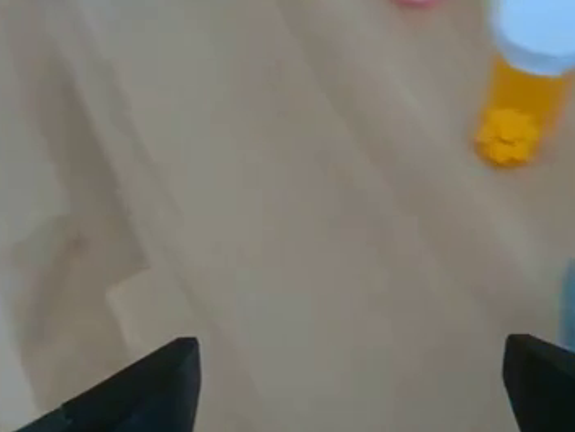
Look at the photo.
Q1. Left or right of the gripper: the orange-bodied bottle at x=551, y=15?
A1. right

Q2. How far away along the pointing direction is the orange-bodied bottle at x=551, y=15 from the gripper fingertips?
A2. 0.03 m

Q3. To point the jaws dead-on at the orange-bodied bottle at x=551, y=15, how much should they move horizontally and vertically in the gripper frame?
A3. right by 0.04 m, up by 0.07 m

